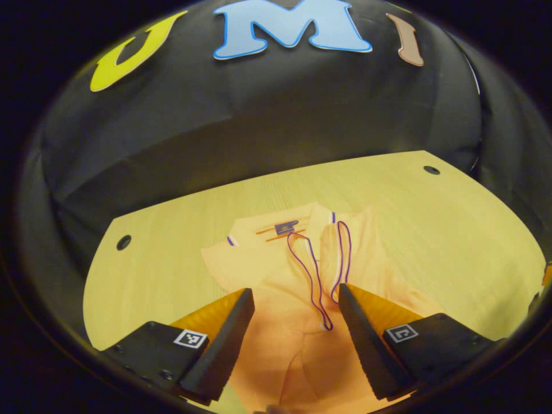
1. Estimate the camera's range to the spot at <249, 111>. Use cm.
37.8 cm.
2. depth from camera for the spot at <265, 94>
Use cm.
35.5 cm.
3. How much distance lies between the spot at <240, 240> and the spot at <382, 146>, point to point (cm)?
42.8 cm.
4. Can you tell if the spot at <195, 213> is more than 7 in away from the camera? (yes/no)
Yes.
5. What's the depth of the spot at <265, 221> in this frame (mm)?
315 mm.
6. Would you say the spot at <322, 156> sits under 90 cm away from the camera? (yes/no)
Yes.
